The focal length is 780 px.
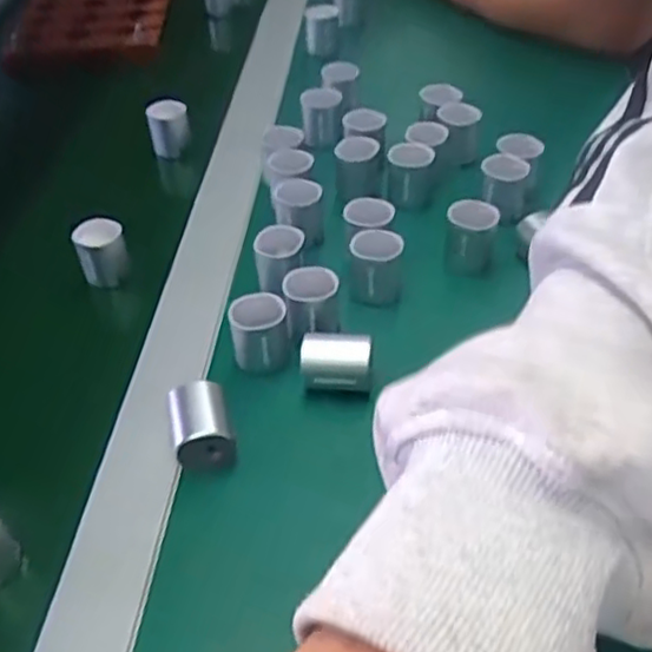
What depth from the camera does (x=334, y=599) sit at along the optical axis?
0.604 ft

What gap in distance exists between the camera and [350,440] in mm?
422

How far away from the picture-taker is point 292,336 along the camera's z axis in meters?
0.43

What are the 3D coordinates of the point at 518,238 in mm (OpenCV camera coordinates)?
(121, -55, 495)

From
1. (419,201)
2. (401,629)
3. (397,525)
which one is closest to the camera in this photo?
(401,629)

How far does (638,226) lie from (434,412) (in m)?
0.10

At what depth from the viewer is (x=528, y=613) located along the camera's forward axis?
178 mm

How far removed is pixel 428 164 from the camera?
1.732 ft

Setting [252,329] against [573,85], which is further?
[573,85]

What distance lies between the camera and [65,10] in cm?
81.6

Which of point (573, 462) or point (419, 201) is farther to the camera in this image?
point (419, 201)

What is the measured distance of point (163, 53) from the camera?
0.80 m

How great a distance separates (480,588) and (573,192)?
168 mm

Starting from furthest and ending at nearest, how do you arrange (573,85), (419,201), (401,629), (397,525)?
(573,85)
(419,201)
(397,525)
(401,629)

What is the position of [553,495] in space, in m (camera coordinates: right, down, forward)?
(0.057, 0.042, 0.194)

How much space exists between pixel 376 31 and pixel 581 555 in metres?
0.67

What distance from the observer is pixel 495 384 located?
20.2 cm

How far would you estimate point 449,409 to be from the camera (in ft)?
0.69

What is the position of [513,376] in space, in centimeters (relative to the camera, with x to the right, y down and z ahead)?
(4.9, 1.3, 20.4)

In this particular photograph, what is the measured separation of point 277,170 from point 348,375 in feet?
0.58

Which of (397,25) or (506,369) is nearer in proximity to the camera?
(506,369)

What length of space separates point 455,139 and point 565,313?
0.36 m

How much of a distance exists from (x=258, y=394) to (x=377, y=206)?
0.15 m
